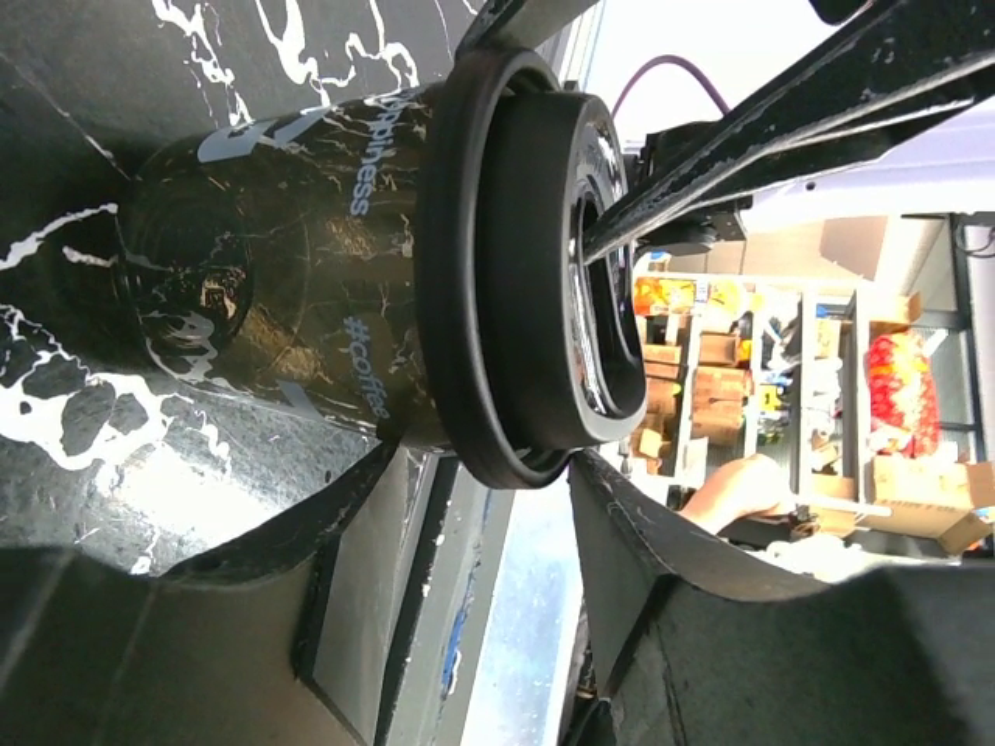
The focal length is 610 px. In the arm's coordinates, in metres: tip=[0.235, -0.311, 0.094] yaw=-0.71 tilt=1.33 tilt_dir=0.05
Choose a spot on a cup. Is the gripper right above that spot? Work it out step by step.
Cup: pixel (265, 264)
Going straight down, the gripper lands at: (219, 429)
Error right in the picture ≈ -0.041 m, ignoring height (the point only appears right of the landing spot because of the viewpoint)
Error up in the picture ≈ 0.045 m
Picture right, in the arm's axes = (cos(yaw), sin(yaw)) = (cos(-0.71), sin(-0.71)) = (0.758, -0.652)
Picture up, in the arm's axes = (-sin(yaw), cos(yaw)) = (0.652, 0.758)
Move = error right * picture right + error up * picture up = -0.041 * (0.758, -0.652) + 0.045 * (0.652, 0.758) = (-0.002, 0.061) m
New position = tip + move = (0.235, -0.311) + (-0.002, 0.061) = (0.233, -0.250) m
Length of the move = sqrt((-0.002)^2 + 0.061^2) = 0.061 m
Lined up (within 0.02 m)? 0.061 >= 0.02, so no
